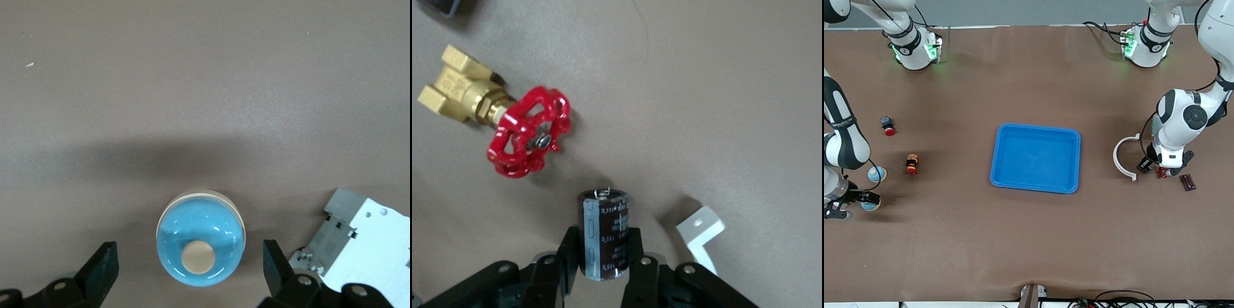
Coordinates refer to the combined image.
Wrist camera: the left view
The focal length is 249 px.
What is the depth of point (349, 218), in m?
0.152
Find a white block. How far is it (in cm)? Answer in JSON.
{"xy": [362, 234], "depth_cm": 14.8}
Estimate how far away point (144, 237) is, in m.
0.186
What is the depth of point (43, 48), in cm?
17.9
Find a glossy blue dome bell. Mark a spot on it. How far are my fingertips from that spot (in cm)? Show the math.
Where the fingertips would meet: pixel (190, 245), depth ≈ 16.4 cm
Glossy blue dome bell: pixel (200, 249), depth ≈ 14.5 cm
Ahead = object depth − fingertip depth = 14.5 − 16.4 = -1.9 cm
Right of the fingertips ≈ 0.8 cm
Down from the fingertips ≈ -0.5 cm
Distance = √(ahead² + right² + down²) = √((-1.9)² + 0.8² + (-0.5)²) = 2.1 cm
